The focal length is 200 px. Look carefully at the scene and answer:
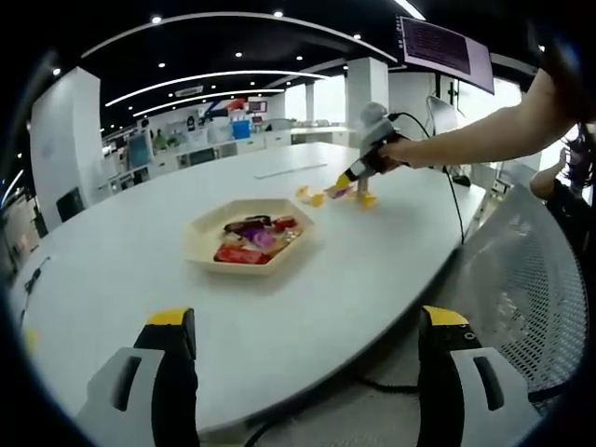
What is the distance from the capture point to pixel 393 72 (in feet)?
12.46

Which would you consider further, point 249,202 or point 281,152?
point 281,152

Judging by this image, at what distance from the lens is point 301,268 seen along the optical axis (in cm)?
26.3

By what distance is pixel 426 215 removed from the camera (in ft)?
1.26

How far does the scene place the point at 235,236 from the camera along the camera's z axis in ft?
0.99

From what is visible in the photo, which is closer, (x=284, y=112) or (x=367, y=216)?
(x=367, y=216)

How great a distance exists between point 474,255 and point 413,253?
153 mm

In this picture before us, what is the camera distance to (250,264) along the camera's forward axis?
0.808 ft

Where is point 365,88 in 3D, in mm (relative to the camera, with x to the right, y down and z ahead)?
(1350, -3141, 3539)

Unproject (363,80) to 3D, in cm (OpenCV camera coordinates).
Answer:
(131.7, -333.7, 347.9)

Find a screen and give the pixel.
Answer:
[443,52]

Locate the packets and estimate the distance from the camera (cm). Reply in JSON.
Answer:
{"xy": [313, 199], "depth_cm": 43.3}

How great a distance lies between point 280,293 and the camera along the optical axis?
225 millimetres

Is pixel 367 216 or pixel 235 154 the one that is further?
pixel 235 154

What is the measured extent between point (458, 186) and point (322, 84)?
19.593 feet

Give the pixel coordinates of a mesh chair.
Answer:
(532, 279)

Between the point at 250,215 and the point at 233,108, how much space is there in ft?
21.98

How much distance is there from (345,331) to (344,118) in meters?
5.72

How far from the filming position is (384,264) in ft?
0.86

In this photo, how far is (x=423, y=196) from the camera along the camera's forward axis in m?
0.48

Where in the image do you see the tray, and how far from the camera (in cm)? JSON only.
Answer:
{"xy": [200, 243], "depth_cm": 29.9}
